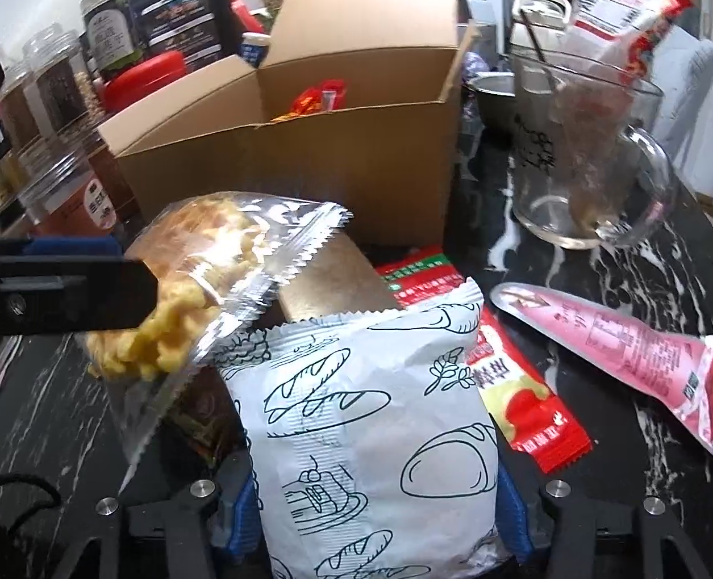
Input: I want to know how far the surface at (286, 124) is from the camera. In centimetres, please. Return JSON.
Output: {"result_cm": 15.6}
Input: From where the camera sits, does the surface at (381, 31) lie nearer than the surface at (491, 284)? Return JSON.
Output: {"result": false}
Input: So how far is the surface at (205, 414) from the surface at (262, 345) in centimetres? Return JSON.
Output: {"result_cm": 5.8}
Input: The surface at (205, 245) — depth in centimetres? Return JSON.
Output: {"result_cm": 11.2}
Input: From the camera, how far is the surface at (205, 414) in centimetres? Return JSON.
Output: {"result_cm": 12.5}
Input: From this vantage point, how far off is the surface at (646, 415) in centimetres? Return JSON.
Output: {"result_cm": 10.7}
